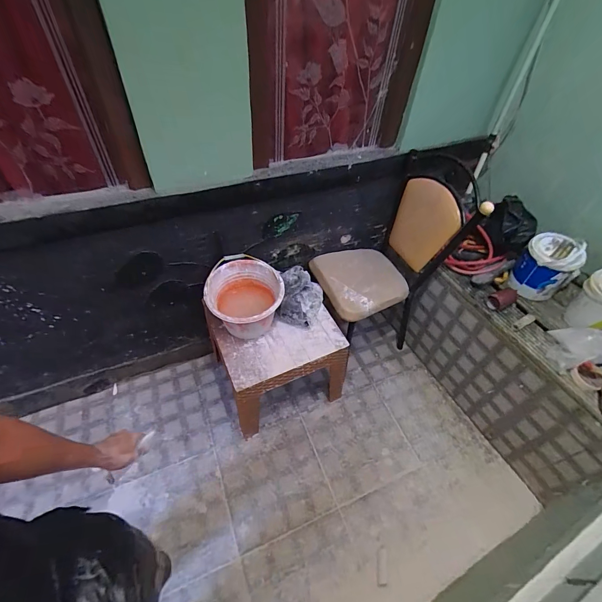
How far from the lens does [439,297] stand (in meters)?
1.38

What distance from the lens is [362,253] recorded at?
4.633 ft

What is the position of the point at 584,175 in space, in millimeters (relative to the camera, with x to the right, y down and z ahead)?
(1180, -521, 1356)

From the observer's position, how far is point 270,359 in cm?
115.1

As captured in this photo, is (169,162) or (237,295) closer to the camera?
(169,162)

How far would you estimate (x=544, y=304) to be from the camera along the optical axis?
124.5 centimetres

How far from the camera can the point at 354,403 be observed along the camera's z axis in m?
1.50

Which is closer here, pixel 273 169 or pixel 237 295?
pixel 273 169

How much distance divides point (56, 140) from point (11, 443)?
29.09 inches

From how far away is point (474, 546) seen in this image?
117.0 cm

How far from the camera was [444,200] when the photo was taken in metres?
1.11

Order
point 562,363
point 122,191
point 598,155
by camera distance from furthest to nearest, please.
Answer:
1. point 598,155
2. point 562,363
3. point 122,191

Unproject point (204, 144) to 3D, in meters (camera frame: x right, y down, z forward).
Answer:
(-0.271, -0.442, 0.918)

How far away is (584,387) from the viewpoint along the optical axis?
1.00m

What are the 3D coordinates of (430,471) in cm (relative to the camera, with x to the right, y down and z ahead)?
(53.0, 69.8, 132.9)

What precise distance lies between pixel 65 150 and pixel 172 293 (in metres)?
0.55

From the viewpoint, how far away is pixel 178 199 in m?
0.96

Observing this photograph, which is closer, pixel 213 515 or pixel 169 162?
pixel 169 162

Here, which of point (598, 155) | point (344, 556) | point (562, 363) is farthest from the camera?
point (598, 155)

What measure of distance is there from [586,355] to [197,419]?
1451 millimetres

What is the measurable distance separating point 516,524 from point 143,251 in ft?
5.36

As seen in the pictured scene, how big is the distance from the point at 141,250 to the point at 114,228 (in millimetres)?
115

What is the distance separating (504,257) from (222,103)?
45.32 inches
